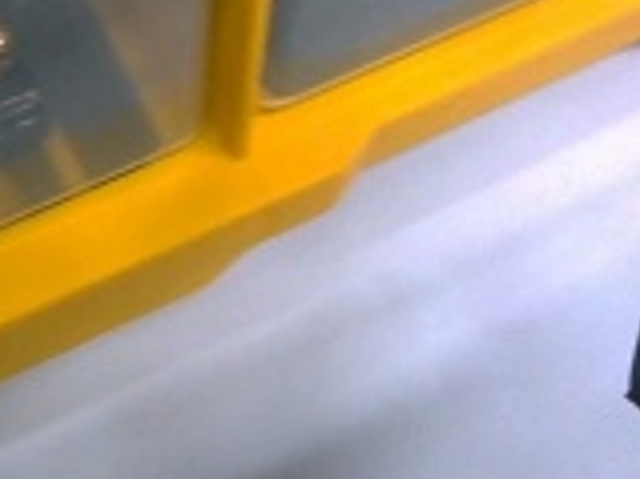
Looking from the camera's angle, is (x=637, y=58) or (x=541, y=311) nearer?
(x=541, y=311)

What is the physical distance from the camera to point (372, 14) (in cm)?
14.0

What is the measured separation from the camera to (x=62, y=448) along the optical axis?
142mm

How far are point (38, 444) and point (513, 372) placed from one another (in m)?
0.082

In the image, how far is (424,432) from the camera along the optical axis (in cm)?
15.5

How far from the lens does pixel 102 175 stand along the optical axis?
0.449 feet

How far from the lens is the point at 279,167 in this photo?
14.7 centimetres

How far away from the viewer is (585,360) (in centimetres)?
16.5

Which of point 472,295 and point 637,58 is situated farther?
point 637,58

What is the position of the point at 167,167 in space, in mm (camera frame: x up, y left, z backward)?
(12, 25, -143)

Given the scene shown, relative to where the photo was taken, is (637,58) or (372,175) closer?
(372,175)

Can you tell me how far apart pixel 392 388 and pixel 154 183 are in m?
0.054

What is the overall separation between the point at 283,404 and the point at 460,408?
30 millimetres

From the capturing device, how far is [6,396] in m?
0.144

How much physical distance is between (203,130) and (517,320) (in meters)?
0.066

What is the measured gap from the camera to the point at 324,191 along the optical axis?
153mm

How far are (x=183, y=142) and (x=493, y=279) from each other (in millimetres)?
64

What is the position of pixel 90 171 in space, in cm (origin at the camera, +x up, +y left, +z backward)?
(1.1, 3.6, -13.4)

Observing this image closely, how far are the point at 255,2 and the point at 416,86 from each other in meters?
0.051

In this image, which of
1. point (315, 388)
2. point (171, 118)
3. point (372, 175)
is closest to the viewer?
point (171, 118)

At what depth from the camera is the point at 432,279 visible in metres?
0.168

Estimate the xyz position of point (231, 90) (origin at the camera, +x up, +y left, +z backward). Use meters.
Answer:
(0.022, 0.014, -0.131)

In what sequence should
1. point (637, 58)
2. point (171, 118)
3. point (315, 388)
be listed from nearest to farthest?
point (171, 118), point (315, 388), point (637, 58)
